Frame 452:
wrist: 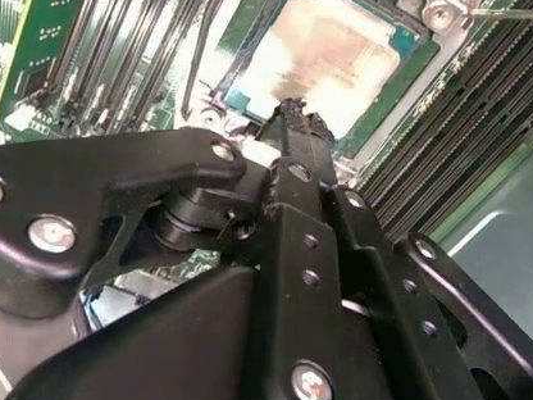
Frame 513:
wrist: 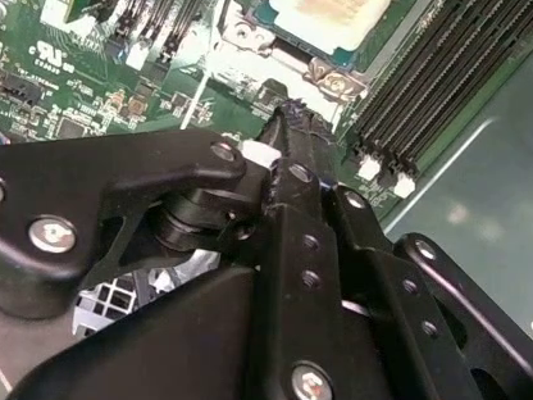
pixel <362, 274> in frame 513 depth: 10 centimeters
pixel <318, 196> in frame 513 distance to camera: 12 centimeters
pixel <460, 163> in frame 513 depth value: 24 centimeters
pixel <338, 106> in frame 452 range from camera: 17 centimeters
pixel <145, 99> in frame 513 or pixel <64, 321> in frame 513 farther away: pixel <145, 99> in frame 513
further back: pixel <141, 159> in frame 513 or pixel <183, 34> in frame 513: pixel <183, 34> in frame 513
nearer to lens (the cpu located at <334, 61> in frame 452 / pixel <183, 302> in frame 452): pixel <183, 302> in frame 452
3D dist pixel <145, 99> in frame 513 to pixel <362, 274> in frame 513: 16 centimeters
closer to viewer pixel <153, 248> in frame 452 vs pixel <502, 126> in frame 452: pixel <153, 248> in frame 452
